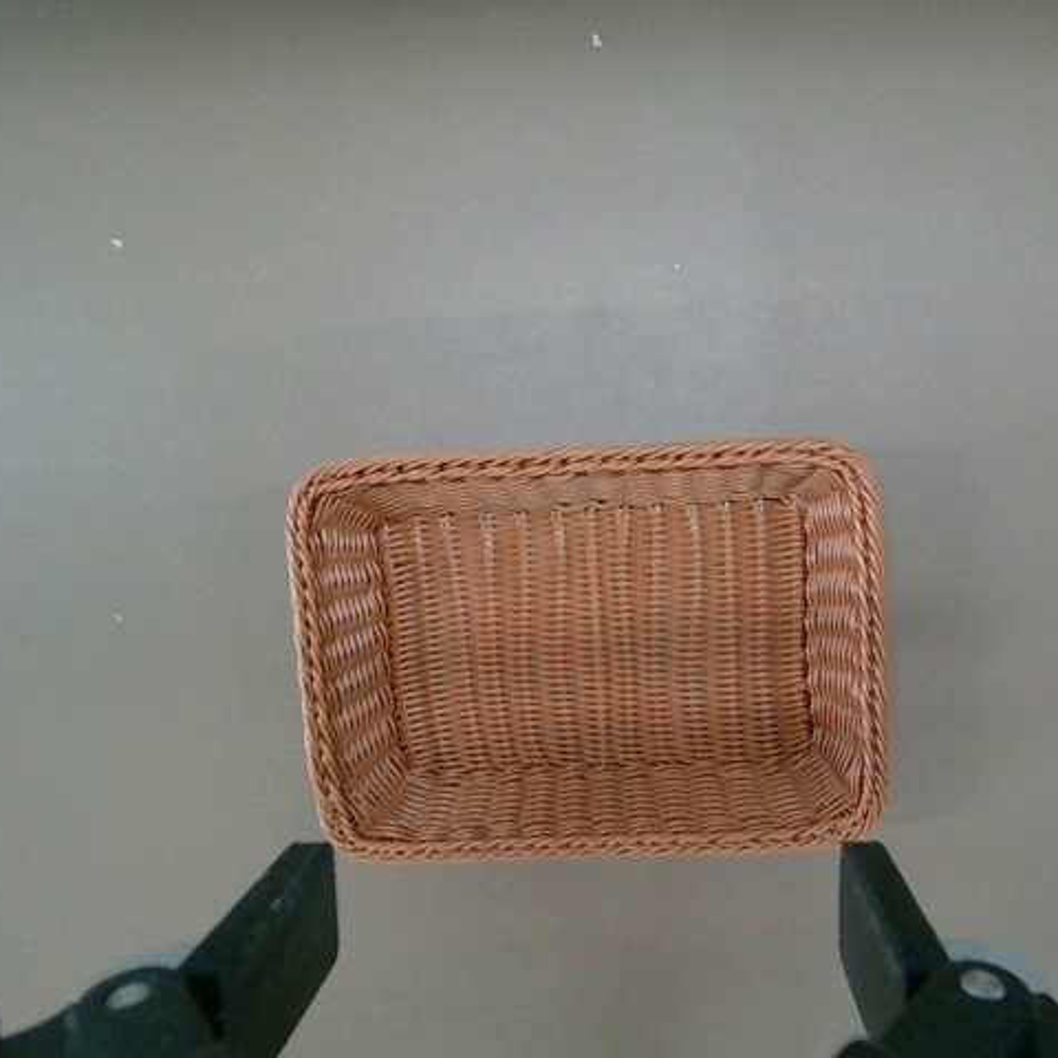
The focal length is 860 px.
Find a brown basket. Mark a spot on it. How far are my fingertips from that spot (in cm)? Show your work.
Where the fingertips would meet: pixel (590, 861), depth ≈ 16.4 cm
Brown basket: pixel (576, 651), depth ≈ 55.6 cm
Forward = object depth − fingertip depth = 55.6 − 16.4 = 39.2 cm
Right of the fingertips ≈ -3.3 cm
Down from the fingertips ≈ 1.1 cm
Total distance = √(forward² + right² + down²) = √(39.2² + (-3.3)² + 1.1²) = 39.4 cm
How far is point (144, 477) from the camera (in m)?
0.556
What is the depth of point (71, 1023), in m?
0.100
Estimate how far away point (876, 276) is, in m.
0.532
